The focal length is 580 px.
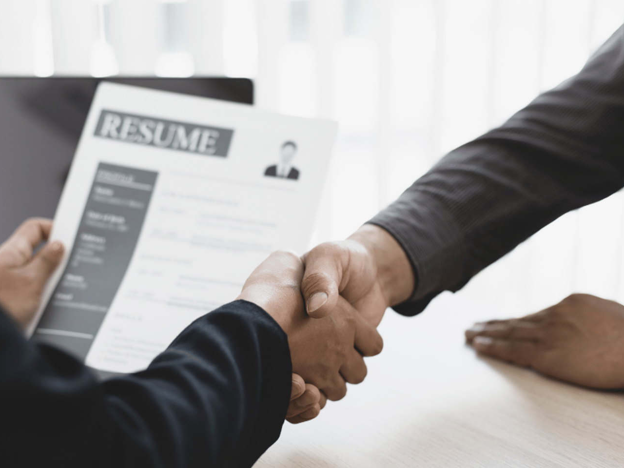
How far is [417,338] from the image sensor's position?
79 centimetres

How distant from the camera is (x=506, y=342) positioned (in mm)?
712

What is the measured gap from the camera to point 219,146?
0.69 metres

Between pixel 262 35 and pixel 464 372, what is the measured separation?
1.54m

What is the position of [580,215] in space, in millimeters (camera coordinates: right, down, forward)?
(1005, -70, 2214)

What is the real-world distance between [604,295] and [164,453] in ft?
7.45

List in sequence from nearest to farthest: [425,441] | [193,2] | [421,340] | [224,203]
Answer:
1. [425,441]
2. [224,203]
3. [421,340]
4. [193,2]

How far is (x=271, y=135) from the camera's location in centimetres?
68

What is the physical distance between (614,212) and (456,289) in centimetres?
162

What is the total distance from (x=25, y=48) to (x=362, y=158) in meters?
1.19

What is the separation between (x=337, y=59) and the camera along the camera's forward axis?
2.01 metres

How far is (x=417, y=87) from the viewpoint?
6.86ft

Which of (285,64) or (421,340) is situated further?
(285,64)

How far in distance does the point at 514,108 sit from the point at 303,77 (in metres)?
0.79

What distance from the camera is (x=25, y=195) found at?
0.81 meters

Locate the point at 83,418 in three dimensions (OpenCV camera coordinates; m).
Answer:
(-0.12, 0.09, 0.29)

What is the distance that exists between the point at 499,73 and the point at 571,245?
700mm

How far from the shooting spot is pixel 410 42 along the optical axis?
2.07 m

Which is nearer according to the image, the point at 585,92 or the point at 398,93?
the point at 585,92

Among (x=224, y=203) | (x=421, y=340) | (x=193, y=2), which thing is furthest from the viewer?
(x=193, y=2)

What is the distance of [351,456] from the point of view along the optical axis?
48cm

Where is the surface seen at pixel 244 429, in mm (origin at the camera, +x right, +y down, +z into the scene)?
(-47, 136, 401)
